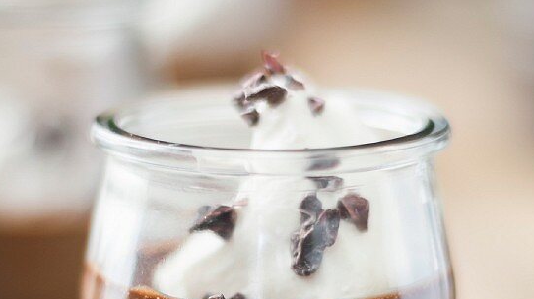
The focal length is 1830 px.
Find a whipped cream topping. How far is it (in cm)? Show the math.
Position in the image: (281, 215)
Edges: (164, 293), (409, 170)
Span in pixels = √((409 − 164)² + (293 − 170)²) = 274 px
True span ≈ 4.7 cm
Distance = focal length × true span ÷ span in pixels = 1830 × 4.7 ÷ 274 = 31.4 cm
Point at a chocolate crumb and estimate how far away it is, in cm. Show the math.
Position in the image: (313, 241)
Edges: (298, 272), (329, 209)
Span in pixels = √((329 − 298)² + (272 − 209)²) = 70 px
True span ≈ 1.2 cm
Distance = focal length × true span ÷ span in pixels = 1830 × 1.2 ÷ 70 = 31.4 cm
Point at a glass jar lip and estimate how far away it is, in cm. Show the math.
Position in the image: (270, 162)
Edges: (92, 137), (449, 133)
Span in pixels = √((449 − 92)² + (137 − 133)²) = 357 px
True span ≈ 6.3 cm
Distance = focal length × true span ÷ span in pixels = 1830 × 6.3 ÷ 357 = 32.3 cm
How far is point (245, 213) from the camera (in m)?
0.314
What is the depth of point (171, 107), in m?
0.353
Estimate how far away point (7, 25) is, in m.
0.421
